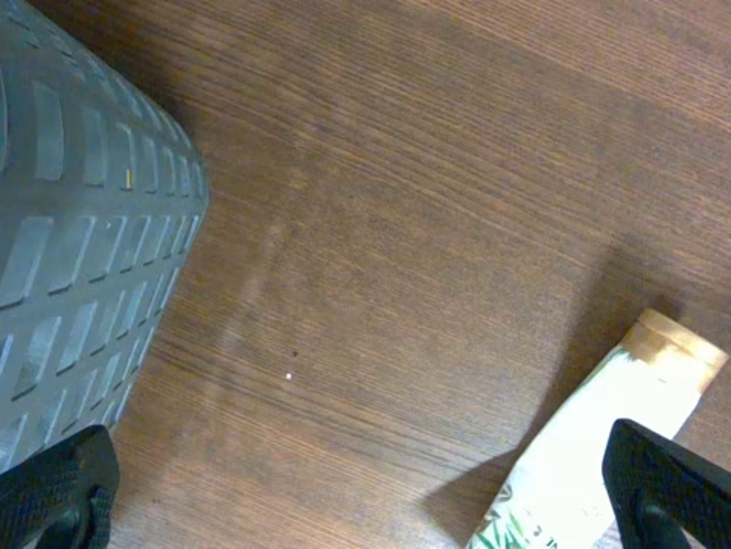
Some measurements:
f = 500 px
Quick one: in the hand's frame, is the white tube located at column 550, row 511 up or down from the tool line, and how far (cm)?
It's 18.1 centimeters down in the gripper's frame.
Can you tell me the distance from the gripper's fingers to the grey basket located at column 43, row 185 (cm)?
That's about 10.3 centimeters.
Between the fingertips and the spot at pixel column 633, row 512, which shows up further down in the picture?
In the picture, the spot at pixel column 633, row 512 appears further down.
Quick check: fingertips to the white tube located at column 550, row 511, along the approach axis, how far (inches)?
Estimated 5.1 inches.
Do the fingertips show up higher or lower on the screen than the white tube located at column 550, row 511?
In the photo, the fingertips appear higher than the white tube located at column 550, row 511.
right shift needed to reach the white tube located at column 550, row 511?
yep
